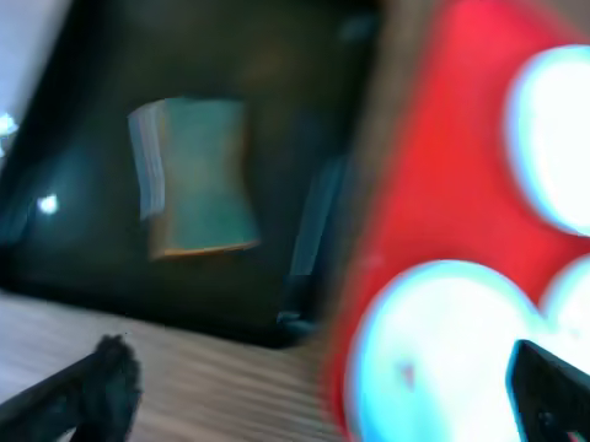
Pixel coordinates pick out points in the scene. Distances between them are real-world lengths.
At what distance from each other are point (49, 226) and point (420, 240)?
0.256 meters

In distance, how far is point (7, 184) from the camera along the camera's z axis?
0.242 metres

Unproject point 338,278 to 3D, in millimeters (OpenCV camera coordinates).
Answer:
(33, 42, 293)

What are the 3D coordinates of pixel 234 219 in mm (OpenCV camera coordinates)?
(-41, -1, 275)

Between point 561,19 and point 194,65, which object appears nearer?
point 194,65

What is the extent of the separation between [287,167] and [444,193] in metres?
0.136

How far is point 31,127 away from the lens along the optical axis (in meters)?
0.247

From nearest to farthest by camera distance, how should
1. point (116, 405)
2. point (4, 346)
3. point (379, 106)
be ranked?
point (116, 405) < point (4, 346) < point (379, 106)

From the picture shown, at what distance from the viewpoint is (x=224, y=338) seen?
26.9cm

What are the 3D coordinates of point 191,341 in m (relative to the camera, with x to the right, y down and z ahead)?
(-0.067, 0.078, 0.263)

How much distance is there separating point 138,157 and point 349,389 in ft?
0.710

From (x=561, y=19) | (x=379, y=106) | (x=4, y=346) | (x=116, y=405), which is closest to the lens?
(x=116, y=405)

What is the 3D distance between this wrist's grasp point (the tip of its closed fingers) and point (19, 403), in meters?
0.058

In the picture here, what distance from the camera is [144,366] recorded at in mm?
255

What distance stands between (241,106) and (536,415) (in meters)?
0.252

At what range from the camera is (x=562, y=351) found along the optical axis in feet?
1.122

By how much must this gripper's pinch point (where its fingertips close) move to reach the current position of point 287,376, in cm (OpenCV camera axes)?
(-1.1, 7.4, 18.3)

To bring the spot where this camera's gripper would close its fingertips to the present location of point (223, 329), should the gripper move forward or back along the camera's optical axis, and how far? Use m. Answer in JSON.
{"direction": "forward", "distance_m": 0.174}

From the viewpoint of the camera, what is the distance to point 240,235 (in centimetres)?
27.5

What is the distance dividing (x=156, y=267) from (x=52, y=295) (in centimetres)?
5.9

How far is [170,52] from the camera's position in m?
0.272

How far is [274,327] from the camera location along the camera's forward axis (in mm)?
278

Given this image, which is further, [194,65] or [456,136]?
[456,136]

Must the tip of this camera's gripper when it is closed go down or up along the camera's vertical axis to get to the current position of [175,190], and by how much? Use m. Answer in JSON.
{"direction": "up", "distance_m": 0.054}

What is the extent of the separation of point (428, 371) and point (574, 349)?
0.524 feet

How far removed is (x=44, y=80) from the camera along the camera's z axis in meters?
0.251

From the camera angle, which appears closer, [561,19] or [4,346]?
[4,346]
